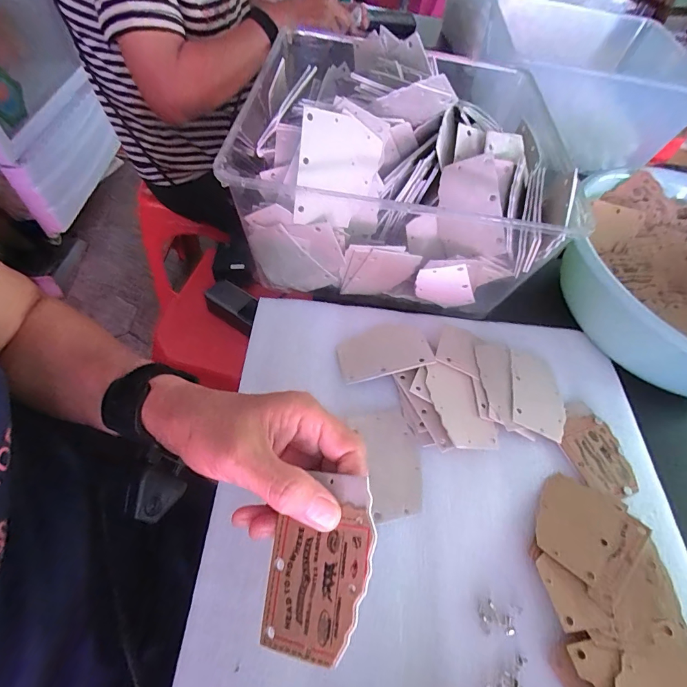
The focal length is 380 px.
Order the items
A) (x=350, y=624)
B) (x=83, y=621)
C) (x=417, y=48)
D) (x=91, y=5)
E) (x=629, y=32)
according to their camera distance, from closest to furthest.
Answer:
(x=350, y=624), (x=83, y=621), (x=417, y=48), (x=91, y=5), (x=629, y=32)

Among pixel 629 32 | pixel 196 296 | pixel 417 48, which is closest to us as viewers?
pixel 417 48

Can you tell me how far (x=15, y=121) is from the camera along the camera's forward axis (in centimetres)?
114.5

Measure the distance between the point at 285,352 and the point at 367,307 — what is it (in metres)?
0.103

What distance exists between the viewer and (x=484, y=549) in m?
0.280

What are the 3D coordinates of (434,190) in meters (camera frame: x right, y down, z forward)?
(0.088, -0.149, 0.366)

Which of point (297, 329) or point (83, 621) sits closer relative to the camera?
point (83, 621)

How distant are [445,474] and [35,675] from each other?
0.295 m

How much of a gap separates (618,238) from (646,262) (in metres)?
0.042

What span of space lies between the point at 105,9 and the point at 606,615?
0.893m

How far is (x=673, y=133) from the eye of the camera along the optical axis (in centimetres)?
55.4

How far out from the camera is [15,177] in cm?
111.2

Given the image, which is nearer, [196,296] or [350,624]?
[350,624]

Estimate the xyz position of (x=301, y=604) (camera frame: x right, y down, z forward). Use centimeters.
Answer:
(-2.1, 13.1, 18.9)

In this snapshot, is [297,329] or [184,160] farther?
[184,160]

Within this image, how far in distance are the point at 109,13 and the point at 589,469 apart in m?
0.836

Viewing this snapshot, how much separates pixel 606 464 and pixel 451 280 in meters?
0.210

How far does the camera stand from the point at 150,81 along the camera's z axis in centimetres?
56.3

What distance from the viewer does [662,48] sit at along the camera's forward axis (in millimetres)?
651

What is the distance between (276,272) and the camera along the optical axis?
1.248 ft

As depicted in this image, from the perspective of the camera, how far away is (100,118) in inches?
59.54

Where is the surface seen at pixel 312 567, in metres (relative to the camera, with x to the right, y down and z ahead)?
(-0.016, 0.115, 0.194)

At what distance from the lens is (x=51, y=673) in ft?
0.780
